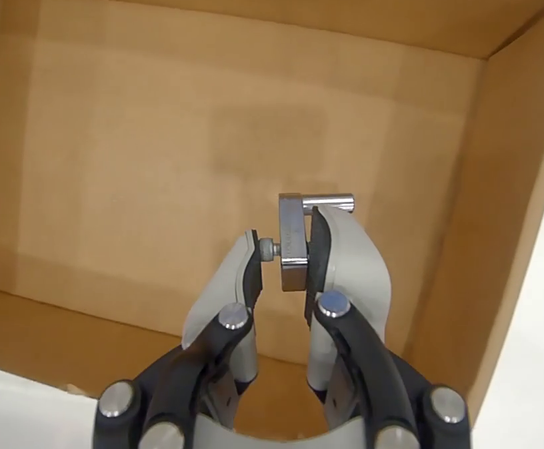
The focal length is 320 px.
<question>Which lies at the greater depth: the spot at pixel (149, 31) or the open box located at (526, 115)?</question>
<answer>The farther one is the spot at pixel (149, 31).</answer>
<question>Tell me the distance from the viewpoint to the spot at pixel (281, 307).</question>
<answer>It's about 20.1 cm away.</answer>
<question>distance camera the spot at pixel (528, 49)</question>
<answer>14.1 cm, roughly.</answer>
